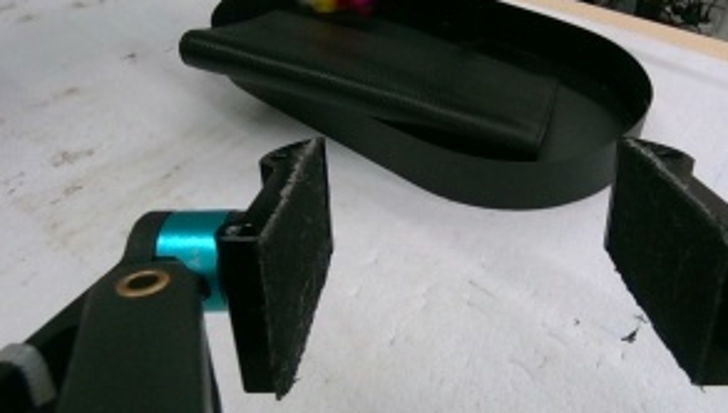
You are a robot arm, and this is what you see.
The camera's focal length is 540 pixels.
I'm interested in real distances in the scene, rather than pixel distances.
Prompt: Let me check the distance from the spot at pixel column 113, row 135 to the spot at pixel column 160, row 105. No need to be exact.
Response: 35 mm

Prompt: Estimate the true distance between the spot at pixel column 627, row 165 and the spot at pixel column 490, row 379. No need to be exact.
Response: 114 mm

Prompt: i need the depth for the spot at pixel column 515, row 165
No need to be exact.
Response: 233 mm

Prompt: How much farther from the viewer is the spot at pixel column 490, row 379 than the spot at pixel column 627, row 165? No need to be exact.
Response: 90 mm

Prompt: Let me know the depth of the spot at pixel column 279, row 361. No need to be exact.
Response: 89 mm

